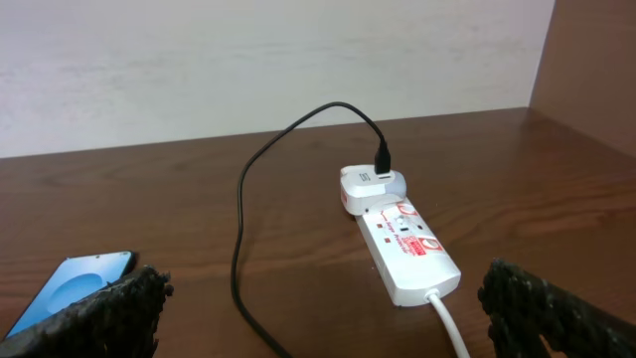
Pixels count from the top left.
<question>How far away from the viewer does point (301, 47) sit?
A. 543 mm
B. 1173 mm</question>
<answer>A.</answer>
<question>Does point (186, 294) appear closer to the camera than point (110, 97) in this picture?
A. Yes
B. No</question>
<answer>A.</answer>
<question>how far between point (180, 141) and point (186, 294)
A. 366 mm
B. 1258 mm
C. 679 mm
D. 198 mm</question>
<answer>A.</answer>
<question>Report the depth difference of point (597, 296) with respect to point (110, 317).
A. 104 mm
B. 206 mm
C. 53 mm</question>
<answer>B.</answer>
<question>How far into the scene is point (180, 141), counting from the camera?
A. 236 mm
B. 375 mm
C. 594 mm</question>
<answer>C.</answer>
